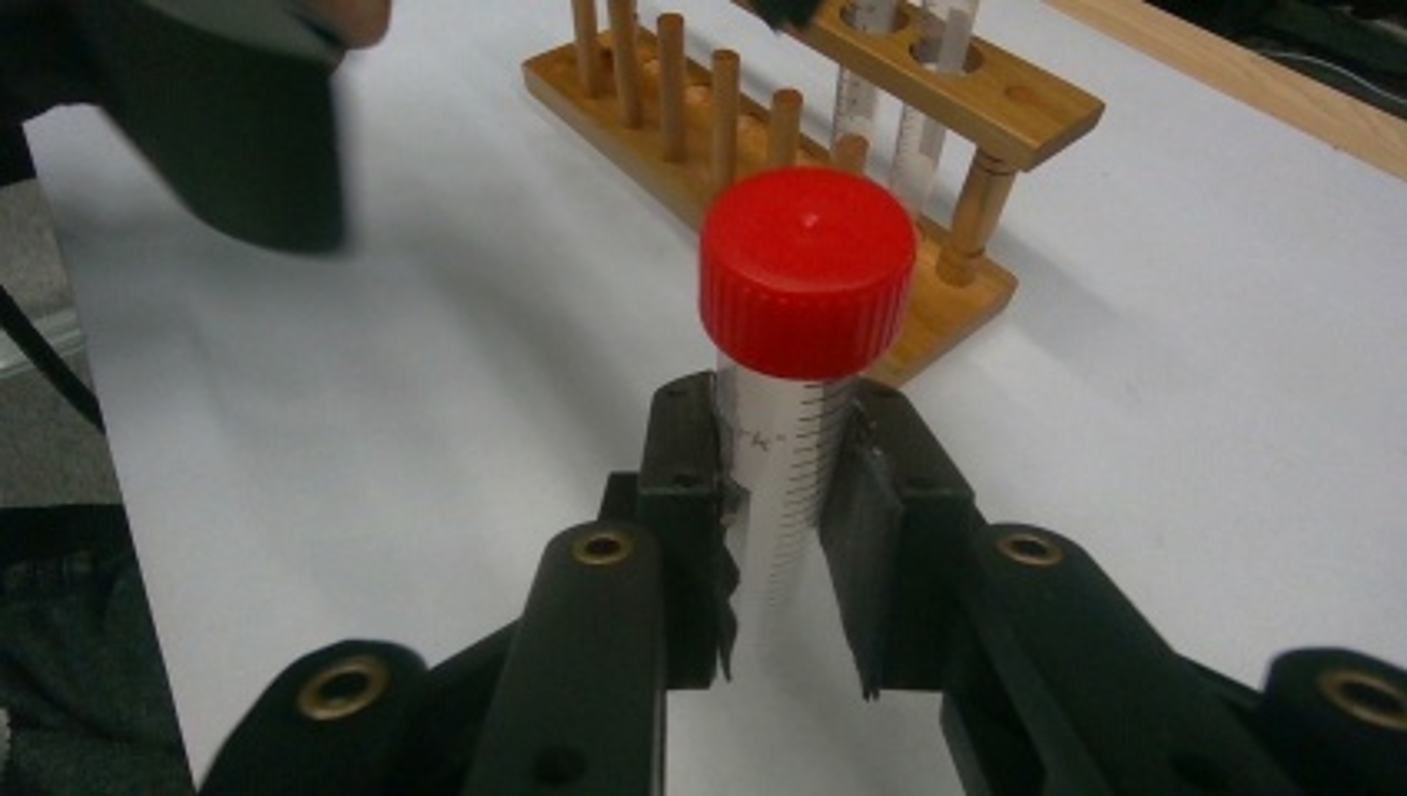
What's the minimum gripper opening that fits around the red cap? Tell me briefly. That'd be about 0.016 meters.
